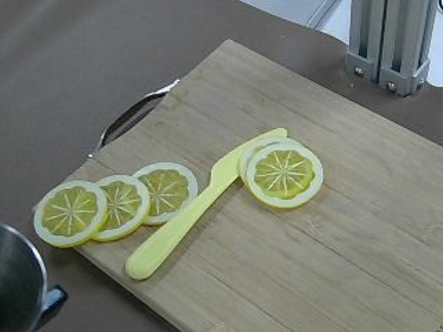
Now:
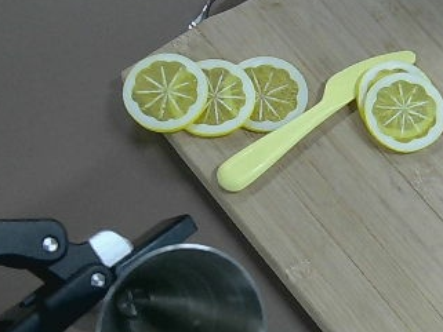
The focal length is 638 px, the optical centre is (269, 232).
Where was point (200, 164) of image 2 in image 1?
[111, 264]
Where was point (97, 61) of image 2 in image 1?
[14, 208]
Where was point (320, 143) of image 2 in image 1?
[217, 220]
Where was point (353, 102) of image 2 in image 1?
[239, 179]
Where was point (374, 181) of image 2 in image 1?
[271, 238]
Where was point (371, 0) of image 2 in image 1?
[240, 99]
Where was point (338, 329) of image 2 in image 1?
out of view
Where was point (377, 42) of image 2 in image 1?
[251, 128]
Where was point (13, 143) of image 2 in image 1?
out of view
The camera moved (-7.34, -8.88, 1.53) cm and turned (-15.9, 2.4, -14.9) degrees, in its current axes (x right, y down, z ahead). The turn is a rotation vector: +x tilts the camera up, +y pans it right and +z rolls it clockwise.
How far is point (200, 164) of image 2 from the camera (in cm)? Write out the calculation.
In image 1: (111, 264)
Lens distortion: small
Corrected for the turn = (111, 264) rotated by (15.9, -2.4, 14.9) degrees = (97, 38)
Shift in y = 38 - 164 = -126 px
Pixels from centre = 38 - 232 = -194 px
Depth = (focal length * move down - pixels from centre * move ahead) / shift = (638 * (-8.88) - (-194) * 1.53) / (-126) = (-5665.44 - (-296.82)) / (-126) = -5368.62 / (-126) = 42.6 cm
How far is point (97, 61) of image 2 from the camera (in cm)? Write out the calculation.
In image 1: (14, 208)
Lens distortion: small
Corrected for the turn = (14, 208) rotated by (15.9, -2.4, 14.9) degrees = (5, -52)
Shift in y = -52 - 61 = -113 px
Pixels from centre = -52 - 232 = -284 px
Depth = (focal length * move down - pixels from centre * move ahead) / shift = (638 * (-8.88) - (-284) * 1.53) / (-113) = (-5665.44 - (-434.52)) / (-113) = -5230.92 / (-113) = 46.3 cm
